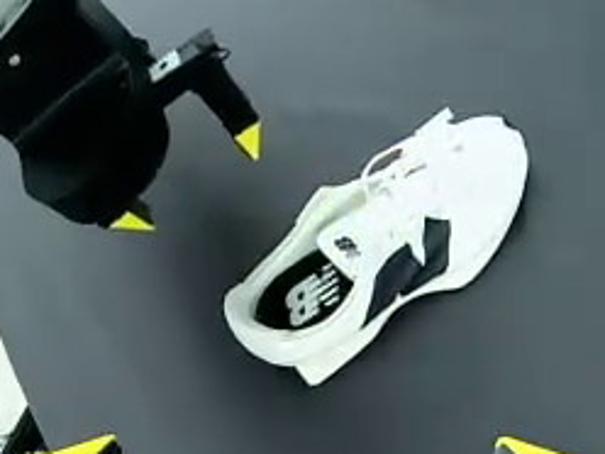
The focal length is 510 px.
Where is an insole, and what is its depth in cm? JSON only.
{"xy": [308, 294], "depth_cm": 42.3}
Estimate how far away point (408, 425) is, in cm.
40.4
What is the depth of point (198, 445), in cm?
45.6
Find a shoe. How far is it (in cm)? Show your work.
Location: (406, 233)
Edge pixels: (343, 185), (418, 296)
Size in the image = sqrt((418 - 343)**2 + (296 - 185)**2) = 134 px
Physical size ~ 10.8 cm
Distance = focal length * physical size / size in the image = 510 * 10.8 / 134 = 41.1 cm
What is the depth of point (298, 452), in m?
0.425
